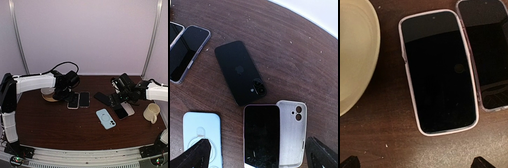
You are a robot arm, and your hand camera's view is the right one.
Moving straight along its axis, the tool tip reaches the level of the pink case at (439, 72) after 3.5 inches.
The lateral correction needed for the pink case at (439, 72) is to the right.
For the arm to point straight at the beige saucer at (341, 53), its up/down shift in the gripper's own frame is 2.7 inches up.
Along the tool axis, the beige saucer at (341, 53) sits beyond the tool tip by 4.8 inches.
